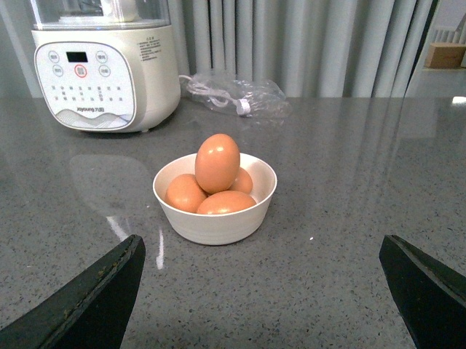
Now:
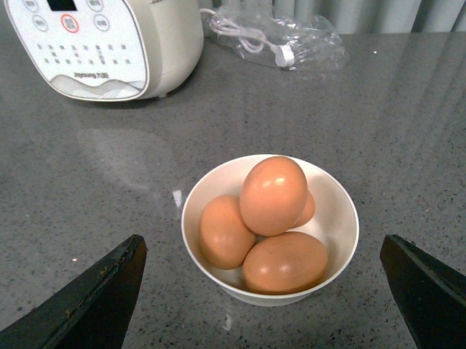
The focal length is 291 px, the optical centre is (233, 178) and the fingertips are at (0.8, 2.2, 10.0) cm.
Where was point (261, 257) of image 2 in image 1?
[208, 200]
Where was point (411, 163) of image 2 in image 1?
[330, 169]
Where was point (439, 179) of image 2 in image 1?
[350, 177]
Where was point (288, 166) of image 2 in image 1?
[225, 140]
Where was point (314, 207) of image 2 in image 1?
[252, 184]
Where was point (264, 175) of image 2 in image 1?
[209, 145]
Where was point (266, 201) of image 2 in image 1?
[210, 161]
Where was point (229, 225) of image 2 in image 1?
[187, 187]
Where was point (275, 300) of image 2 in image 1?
[216, 221]
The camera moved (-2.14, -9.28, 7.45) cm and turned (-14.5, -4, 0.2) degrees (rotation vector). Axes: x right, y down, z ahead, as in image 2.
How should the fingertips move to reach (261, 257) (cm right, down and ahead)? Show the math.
In image 1: (208, 200)
Lens distortion: small
Corrected for the turn = (208, 200) rotated by (14.5, 4, -0.2) degrees = (228, 126)
Parallax in y = 126 - 257 = -131 px
Pixels from centre = 126 - 178 = -52 px
Depth = (focal length * move down - pixels from centre * move ahead) / parallax = (291 * (-9.28) - (-52) * 7.45) / (-131) = (-2700.48 - (-387.4)) / (-131) = -2313.08 / (-131) = 17.7 cm
Right of the camera = (x - centre x) * depth / focal length = (261 - 233) * 17.7 / 291 = 1.7 cm
Down from the camera = (y - centre y) * depth / focal length = (257 - 178) * 17.7 / 291 = 4.8 cm
Offset = (right, down, depth) - fingertips = (1.7, 4.8, 17.7) - (0.8, 2.2, 10.0) = (0.9, 2.6, 7.7) cm
Between the fingers? no
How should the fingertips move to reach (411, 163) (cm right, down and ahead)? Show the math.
In image 1: (330, 169)
Lens distortion: small
Corrected for the turn = (330, 169) rotated by (14.5, 4, -0.2) degrees = (358, 91)
Parallax in y = 91 - 163 = -72 px
Pixels from centre = 91 - 178 = -87 px
Depth = (focal length * move down - pixels from centre * move ahead) / parallax = (291 * (-9.28) - (-87) * 7.45) / (-72) = (-2700.48 - (-648.15)) / (-72) = -2052.33 / (-72) = 28.5 cm
Right of the camera ≈ 17.6 cm
Down from the camera ≈ -1.5 cm
Offset = (right, down, depth) - fingertips = (17.6, -1.5, 28.5) - (0.8, 2.2, 10.0) = (16.8, -3.7, 18.5) cm
Between the fingers? no
